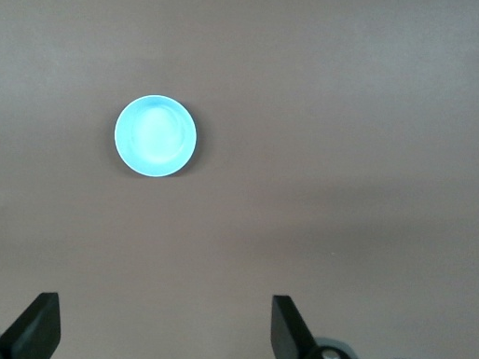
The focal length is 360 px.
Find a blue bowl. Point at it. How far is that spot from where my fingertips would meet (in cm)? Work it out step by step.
Where the fingertips would meet: pixel (169, 302), depth ~ 16.4 cm
Blue bowl: pixel (155, 130), depth ~ 56.8 cm
Forward = object depth - fingertip depth = 56.8 - 16.4 = 40.4 cm
Right of the fingertips ~ -4.9 cm
Down from the fingertips ~ -12.4 cm
Straight-line distance = sqrt(forward**2 + right**2 + down**2) = sqrt(40.4**2 + (-4.9)**2 + (-12.4)**2) = 42.5 cm
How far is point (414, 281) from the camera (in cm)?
60.5
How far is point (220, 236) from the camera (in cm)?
59.5
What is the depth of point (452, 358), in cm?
62.6
